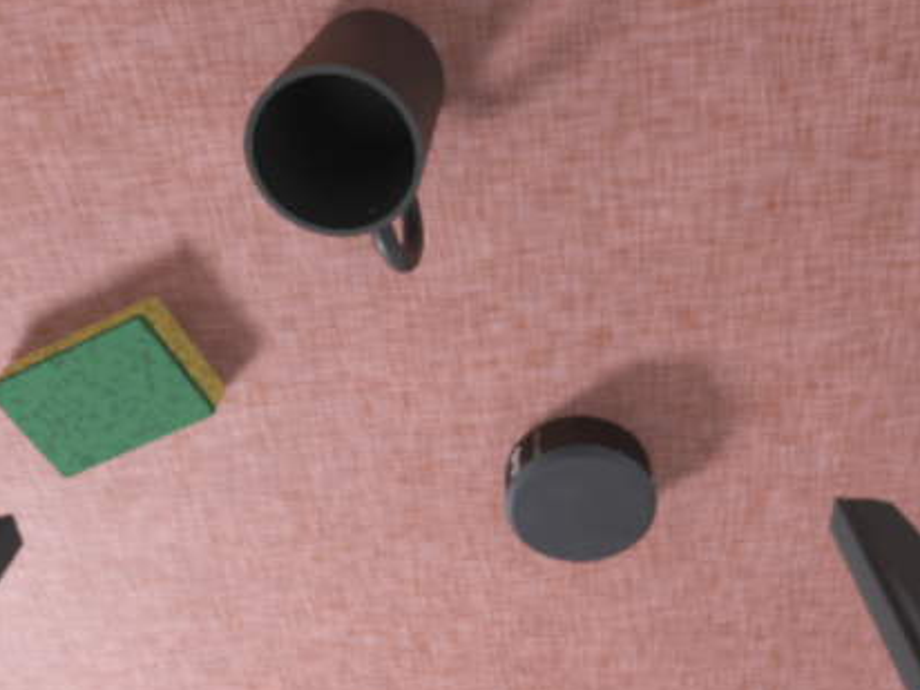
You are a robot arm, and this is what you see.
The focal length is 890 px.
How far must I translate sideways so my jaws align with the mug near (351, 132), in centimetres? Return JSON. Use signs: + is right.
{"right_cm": -5.9}
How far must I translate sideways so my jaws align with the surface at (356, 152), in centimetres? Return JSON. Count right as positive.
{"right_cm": -5.6}
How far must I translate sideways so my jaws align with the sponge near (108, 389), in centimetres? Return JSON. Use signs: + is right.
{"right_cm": -19.7}
